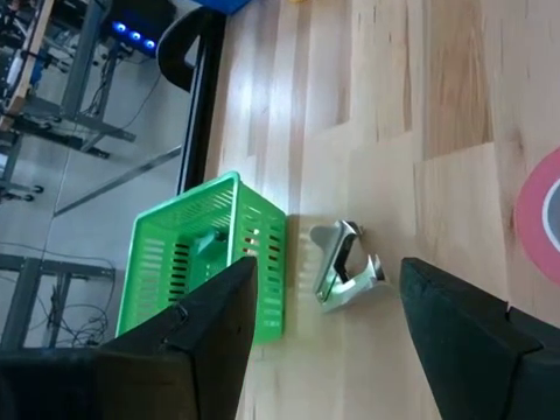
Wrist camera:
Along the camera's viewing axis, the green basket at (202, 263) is 35 centimetres out.
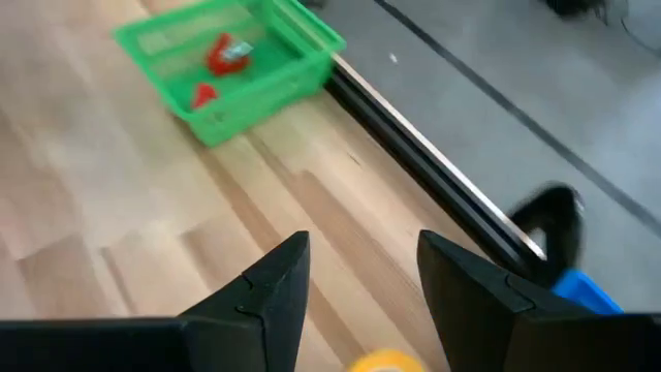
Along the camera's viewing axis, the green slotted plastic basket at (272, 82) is 26 centimetres out.
